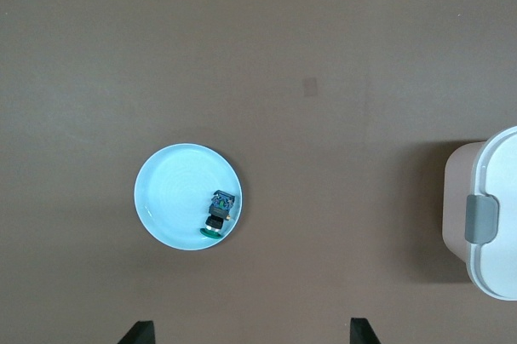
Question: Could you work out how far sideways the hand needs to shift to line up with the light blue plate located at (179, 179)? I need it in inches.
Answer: 6.1 inches to the left

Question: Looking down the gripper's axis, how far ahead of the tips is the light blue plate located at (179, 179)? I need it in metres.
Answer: 0.412 metres

